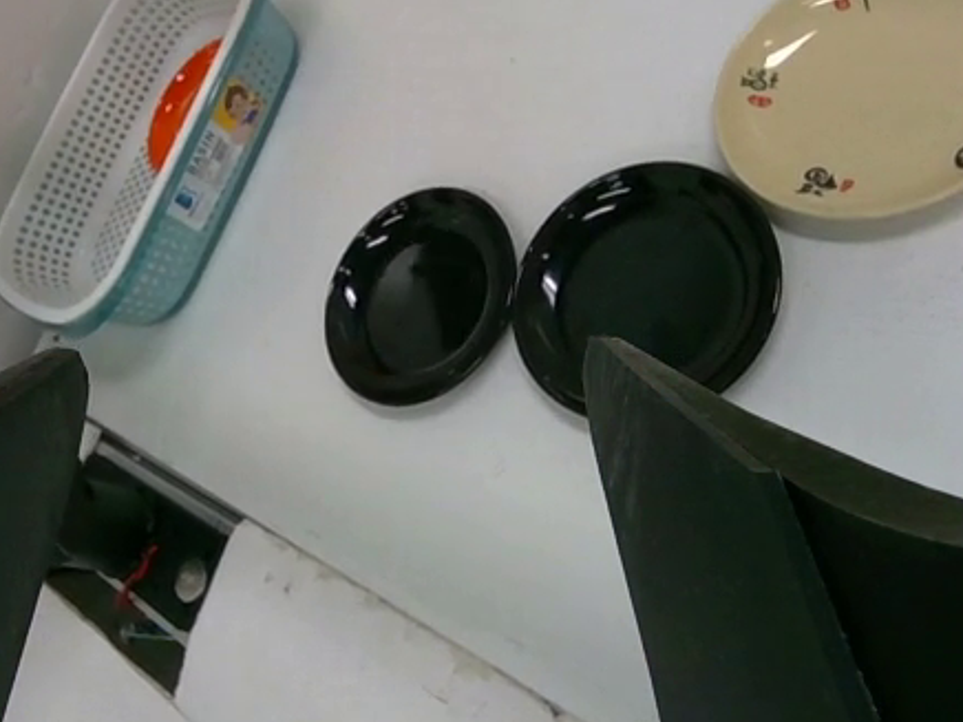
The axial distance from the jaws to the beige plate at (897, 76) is 262 mm.
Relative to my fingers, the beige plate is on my right.
